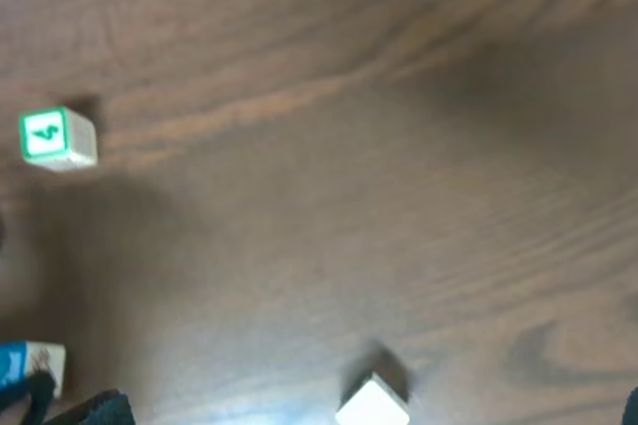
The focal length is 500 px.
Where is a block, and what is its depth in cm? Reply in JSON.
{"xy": [57, 135], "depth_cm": 30.1}
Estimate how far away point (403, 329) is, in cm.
31.4
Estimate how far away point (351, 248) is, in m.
0.320
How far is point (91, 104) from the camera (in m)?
0.335
